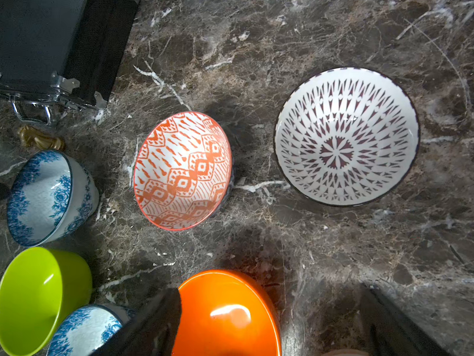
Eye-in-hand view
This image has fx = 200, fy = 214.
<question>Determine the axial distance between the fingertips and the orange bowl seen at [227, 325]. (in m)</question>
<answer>0.064 m more.</answer>
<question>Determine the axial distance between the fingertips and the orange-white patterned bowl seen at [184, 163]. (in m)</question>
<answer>0.173 m more.</answer>
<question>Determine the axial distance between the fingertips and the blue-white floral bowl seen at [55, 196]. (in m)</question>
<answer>0.193 m more.</answer>
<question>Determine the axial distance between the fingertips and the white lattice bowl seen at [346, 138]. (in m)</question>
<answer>0.146 m more.</answer>
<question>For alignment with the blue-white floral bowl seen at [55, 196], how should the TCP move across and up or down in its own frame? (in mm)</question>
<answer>Aligning the claw with the blue-white floral bowl seen at [55, 196] in the gripper frame takes 319 mm to the left and 63 mm down.</answer>
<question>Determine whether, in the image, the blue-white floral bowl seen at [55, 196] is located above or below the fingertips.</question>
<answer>In the image, the blue-white floral bowl seen at [55, 196] is above the fingertips.</answer>
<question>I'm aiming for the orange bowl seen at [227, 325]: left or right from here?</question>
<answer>For the orange bowl seen at [227, 325], it's left.</answer>
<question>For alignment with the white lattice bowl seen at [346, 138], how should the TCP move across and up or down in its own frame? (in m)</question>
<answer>Aligning the claw with the white lattice bowl seen at [346, 138] in the gripper's own frame takes 0.081 m to the right and 0.032 m up.</answer>
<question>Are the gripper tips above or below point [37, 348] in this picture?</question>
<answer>In the picture, the gripper tips are above point [37, 348].</answer>
